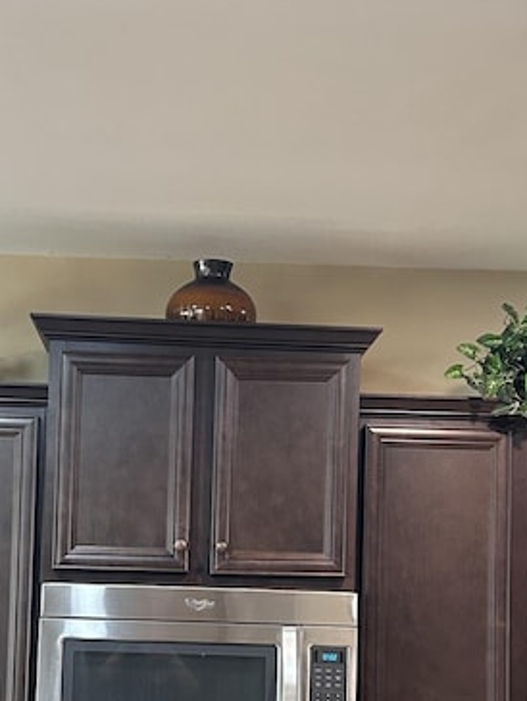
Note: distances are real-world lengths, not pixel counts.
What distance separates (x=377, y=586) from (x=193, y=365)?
0.67 metres

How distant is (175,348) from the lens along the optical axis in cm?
289

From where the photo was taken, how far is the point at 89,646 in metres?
2.72

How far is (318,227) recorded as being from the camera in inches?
121

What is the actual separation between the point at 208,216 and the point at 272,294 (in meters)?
0.41

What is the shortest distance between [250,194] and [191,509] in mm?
720

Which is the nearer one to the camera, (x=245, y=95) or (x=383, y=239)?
(x=245, y=95)

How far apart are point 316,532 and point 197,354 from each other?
1.63 feet

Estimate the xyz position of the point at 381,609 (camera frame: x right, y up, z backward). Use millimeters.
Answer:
(279, -607, -2869)

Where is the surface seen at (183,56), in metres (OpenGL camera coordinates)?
(-0.14, 0.49, -2.19)

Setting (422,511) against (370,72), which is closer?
(370,72)

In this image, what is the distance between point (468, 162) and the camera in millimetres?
2653

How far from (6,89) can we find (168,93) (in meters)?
0.29

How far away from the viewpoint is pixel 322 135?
2.51 meters

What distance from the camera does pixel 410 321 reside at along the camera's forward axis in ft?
11.0

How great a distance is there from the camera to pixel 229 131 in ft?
8.19

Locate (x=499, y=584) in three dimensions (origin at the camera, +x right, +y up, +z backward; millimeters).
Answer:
(555, -551, -2898)

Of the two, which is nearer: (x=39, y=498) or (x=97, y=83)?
(x=97, y=83)

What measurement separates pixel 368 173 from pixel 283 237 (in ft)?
1.53

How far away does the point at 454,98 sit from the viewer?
2.35 metres

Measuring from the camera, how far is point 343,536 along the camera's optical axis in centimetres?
284
